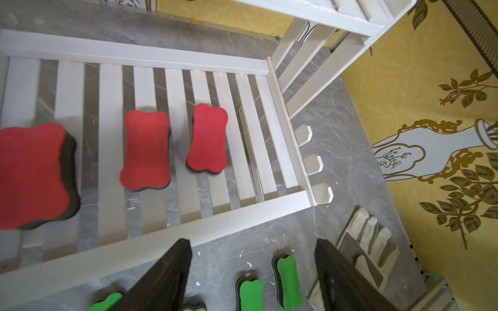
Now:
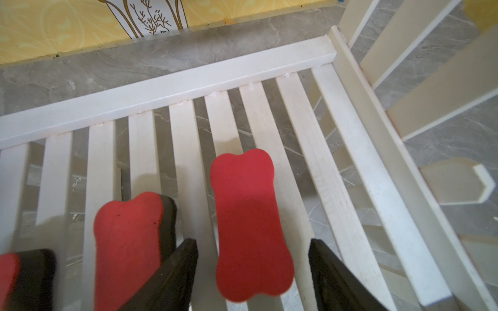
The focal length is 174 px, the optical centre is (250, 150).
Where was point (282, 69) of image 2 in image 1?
[239, 70]
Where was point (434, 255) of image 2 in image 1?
[294, 167]
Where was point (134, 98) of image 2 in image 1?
[141, 55]
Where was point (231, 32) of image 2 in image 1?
[197, 31]
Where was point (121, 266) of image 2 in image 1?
[145, 143]
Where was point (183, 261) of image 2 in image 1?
on the gripper
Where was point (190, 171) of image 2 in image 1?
[178, 111]
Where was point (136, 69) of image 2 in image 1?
[100, 29]
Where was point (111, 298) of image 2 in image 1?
[139, 157]
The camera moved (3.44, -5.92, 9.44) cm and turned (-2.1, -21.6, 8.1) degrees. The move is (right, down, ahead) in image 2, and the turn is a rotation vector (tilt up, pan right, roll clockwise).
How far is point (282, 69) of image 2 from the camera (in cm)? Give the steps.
In image 1: (239, 70)
Lens distortion: small, but non-square pixels can throw off triangulation
Depth by eye: about 14.6 cm
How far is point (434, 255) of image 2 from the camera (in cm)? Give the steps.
In image 1: (294, 167)
Lens distortion: small, but non-square pixels can throw off triangulation
Depth by eye: about 10.3 cm
